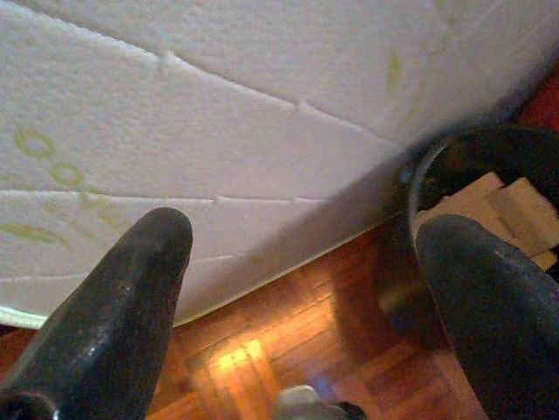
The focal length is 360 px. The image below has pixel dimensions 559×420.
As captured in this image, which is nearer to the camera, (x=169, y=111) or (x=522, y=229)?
(x=169, y=111)

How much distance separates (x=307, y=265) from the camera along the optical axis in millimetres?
646

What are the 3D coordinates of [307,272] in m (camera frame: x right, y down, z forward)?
(0.049, 0.109, 0.641)

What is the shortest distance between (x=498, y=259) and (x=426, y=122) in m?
0.349

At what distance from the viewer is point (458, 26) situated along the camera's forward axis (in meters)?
0.263

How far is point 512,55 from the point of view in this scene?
13.93 inches

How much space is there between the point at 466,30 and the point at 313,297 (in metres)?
0.461

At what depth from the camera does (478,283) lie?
2.92 inches

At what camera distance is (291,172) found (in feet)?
1.066

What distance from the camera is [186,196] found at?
0.891 feet

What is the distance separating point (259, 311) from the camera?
0.610 meters

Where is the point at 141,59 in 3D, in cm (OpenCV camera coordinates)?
(-6.3, -7.0, 16.1)

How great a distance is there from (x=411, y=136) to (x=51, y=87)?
1.142ft

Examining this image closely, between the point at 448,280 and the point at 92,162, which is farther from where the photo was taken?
the point at 92,162

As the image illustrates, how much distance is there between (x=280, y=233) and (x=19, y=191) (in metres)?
0.294

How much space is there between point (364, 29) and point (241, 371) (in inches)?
20.51

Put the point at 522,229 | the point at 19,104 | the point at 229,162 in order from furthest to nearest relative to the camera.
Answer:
the point at 522,229 → the point at 229,162 → the point at 19,104

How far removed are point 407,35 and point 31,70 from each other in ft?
0.727

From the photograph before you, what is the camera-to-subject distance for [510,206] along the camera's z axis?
47.7 cm

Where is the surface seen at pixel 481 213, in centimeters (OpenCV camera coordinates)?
(28.3, 0.3, 49.3)

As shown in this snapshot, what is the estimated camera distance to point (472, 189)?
494 mm

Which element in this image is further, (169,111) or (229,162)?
(229,162)

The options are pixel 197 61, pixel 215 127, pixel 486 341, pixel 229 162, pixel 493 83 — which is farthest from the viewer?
pixel 493 83
